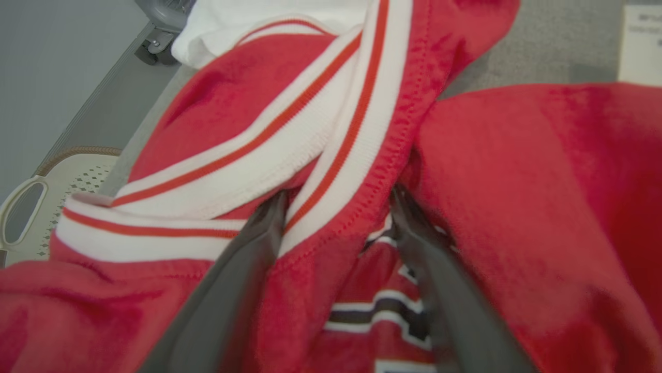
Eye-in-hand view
- How far does the spot at <451, 306> sit from the spot at <487, 329> (centimetres)?
- 1.0cm
- How far does the spot at <458, 305> sit from the spot at <465, 290> (centimetres)?
- 0.5cm
- How far does the spot at <54, 52> sit from the spot at <445, 283> (centimetres)?
- 84.6cm
- Report the depth value at the spot at <465, 290>. Give it in centimetres.
- 6.9cm
- distance from camera to the spot at <487, 329> (centimetres)?
- 5.9cm
